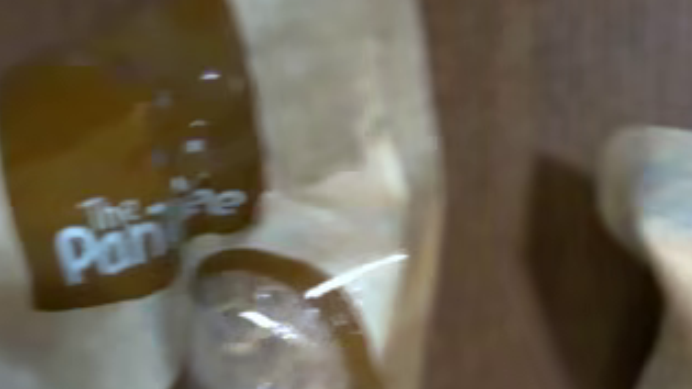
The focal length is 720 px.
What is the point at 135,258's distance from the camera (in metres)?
0.172

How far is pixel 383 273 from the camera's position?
0.457 feet

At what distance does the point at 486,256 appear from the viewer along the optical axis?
162mm

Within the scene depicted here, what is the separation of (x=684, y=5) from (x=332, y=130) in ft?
0.257

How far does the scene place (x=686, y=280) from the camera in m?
0.127

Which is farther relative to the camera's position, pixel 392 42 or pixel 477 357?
pixel 477 357

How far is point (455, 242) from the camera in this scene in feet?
0.537

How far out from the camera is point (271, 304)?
0.444ft

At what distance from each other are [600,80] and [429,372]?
76 millimetres

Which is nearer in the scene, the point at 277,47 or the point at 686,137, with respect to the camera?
the point at 686,137

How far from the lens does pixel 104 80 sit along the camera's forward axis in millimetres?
176

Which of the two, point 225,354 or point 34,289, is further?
point 34,289

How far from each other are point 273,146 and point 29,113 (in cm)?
6.6

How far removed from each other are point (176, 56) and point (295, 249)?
6.2cm

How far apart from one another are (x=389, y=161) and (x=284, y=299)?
33mm

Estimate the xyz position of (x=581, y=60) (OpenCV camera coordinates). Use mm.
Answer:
(51, -29, 156)

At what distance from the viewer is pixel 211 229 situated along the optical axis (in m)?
0.155

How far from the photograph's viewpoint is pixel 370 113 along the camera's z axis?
0.140m

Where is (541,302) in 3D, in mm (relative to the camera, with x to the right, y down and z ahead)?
(45, 25, 160)

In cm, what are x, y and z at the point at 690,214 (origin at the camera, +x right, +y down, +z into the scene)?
(6.3, 0.4, 12.9)
